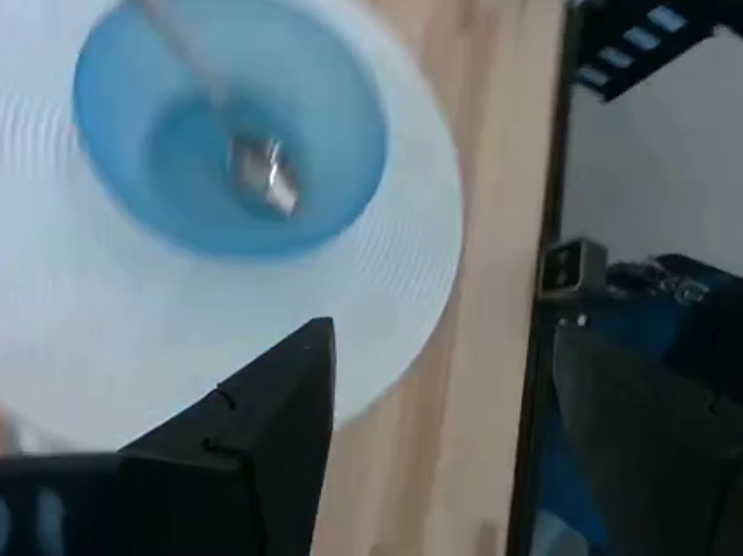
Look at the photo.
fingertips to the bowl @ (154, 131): 0.315 m
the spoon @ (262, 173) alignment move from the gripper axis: 0.104 m to the left and 0.027 m down
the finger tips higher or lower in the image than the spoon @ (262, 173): lower
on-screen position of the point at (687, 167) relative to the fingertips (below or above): above
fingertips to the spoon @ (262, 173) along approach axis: 0.280 m
